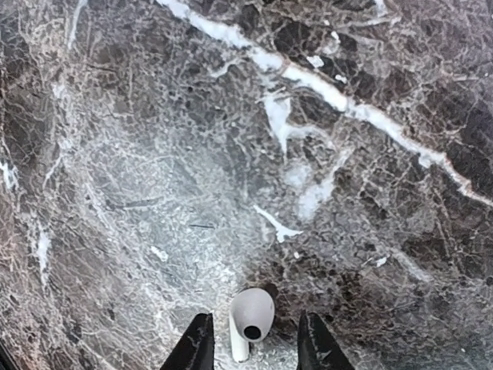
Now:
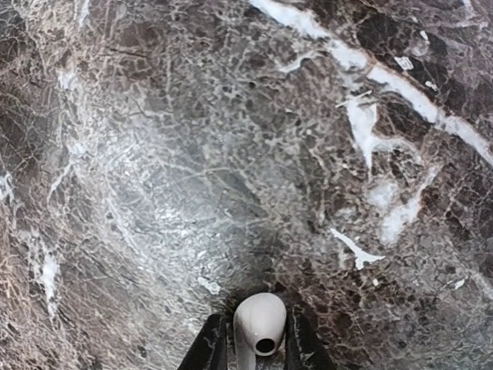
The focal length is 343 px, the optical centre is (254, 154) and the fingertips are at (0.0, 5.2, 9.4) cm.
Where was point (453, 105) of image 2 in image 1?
[363, 94]
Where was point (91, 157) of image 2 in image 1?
[75, 151]
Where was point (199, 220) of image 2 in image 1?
[151, 198]
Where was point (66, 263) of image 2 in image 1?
[55, 238]
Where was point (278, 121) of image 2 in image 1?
[209, 116]
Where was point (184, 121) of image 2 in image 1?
[141, 120]
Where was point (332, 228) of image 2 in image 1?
[254, 205]
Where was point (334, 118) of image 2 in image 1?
[254, 112]
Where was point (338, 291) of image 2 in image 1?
[263, 262]
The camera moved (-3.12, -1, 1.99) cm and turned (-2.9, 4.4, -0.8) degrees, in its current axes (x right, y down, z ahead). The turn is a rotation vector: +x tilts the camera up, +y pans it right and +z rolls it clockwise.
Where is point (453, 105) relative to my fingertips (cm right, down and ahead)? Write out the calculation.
In image 1: (363, 94)
Lens distortion: too large to triangulate
Depth by eye: about 8.9 cm
Right of the camera: about 5.9 cm
Down from the camera: about -1.5 cm
Offset = (right, down, depth) - fingertips = (5.9, -1.5, 8.9) - (0.0, 5.2, 9.4) = (5.9, -6.7, -0.5) cm
Between the fingers? no
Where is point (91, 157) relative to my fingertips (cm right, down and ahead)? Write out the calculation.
In image 1: (75, 151)
Lens distortion: too large to triangulate
Depth by eye: about 10.5 cm
Right of the camera: about -5.4 cm
Down from the camera: about 0.1 cm
Offset = (right, down, depth) - fingertips = (-5.4, 0.1, 10.5) - (0.0, 5.2, 9.4) = (-5.4, -5.1, 1.1) cm
Between the fingers? no
